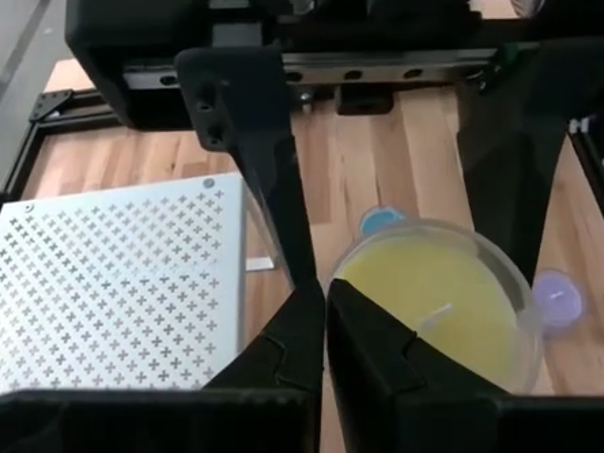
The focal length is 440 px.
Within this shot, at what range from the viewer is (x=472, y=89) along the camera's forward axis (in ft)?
0.54

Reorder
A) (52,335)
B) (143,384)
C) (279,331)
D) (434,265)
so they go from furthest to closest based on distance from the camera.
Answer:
1. (52,335)
2. (143,384)
3. (434,265)
4. (279,331)

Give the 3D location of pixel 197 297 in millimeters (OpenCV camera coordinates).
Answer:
(-75, 51, 314)

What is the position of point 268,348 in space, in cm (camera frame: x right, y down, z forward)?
(-0.5, 2.0, 7.0)

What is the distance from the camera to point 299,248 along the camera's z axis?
0.408ft

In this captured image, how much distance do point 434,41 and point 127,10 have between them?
0.309 feet

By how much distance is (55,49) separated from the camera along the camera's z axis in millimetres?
2351

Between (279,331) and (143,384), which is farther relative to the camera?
(143,384)

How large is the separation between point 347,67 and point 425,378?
11.0 cm

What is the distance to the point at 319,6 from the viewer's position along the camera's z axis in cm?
13.5

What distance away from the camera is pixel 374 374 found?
65mm

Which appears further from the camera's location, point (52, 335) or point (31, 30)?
point (31, 30)

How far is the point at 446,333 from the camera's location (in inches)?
4.32

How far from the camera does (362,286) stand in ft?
0.37

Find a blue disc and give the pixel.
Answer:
[378, 221]

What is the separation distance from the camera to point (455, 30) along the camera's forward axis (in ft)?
0.47

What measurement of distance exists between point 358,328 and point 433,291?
40mm

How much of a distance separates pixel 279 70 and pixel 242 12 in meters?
0.02
